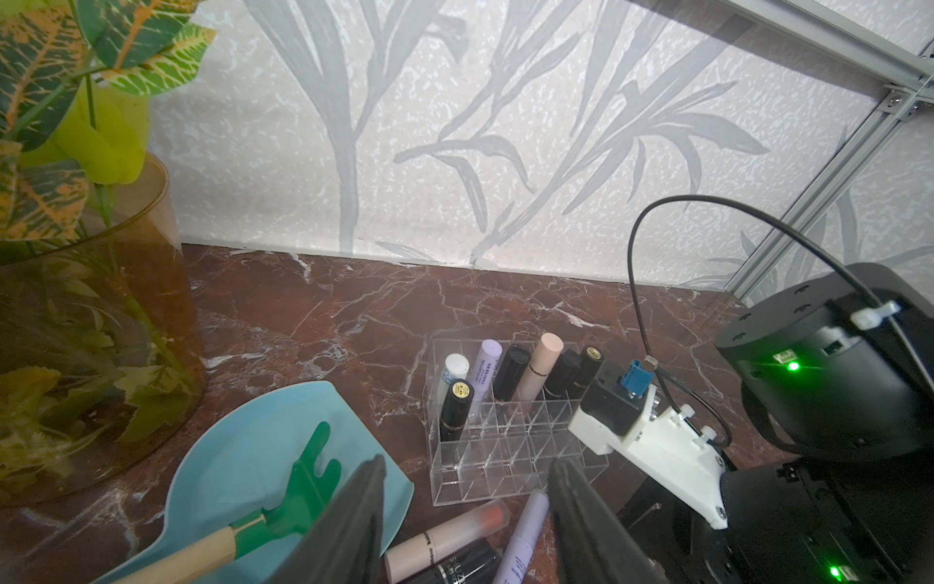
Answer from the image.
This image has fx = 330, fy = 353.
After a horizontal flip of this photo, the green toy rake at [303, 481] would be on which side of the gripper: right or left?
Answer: Right
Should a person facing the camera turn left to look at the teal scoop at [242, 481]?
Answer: No
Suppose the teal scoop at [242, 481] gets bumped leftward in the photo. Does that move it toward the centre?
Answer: No
